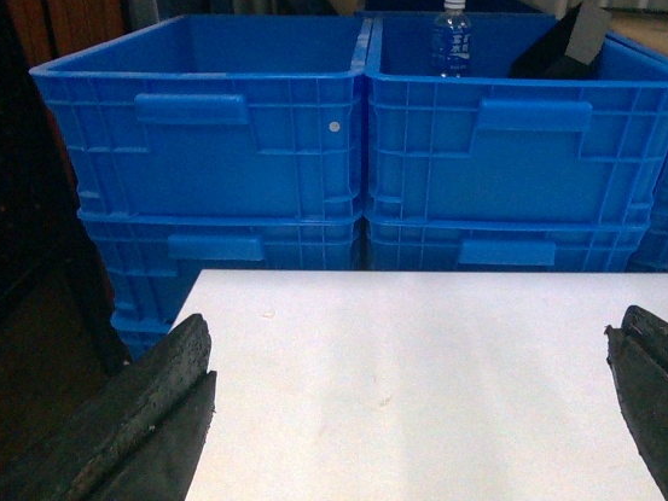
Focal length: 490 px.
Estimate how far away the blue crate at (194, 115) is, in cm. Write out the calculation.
True span ≈ 30.2 cm
Edges: (54, 113), (364, 118)
Span in pixels = √((364 - 54)² + (118 - 113)²) = 310 px
Depth = focal length · true span / span in pixels = 490 · 30.2 / 310 = 47.7 cm
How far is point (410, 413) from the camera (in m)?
0.39
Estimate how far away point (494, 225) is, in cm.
52.7
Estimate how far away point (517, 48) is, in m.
0.82
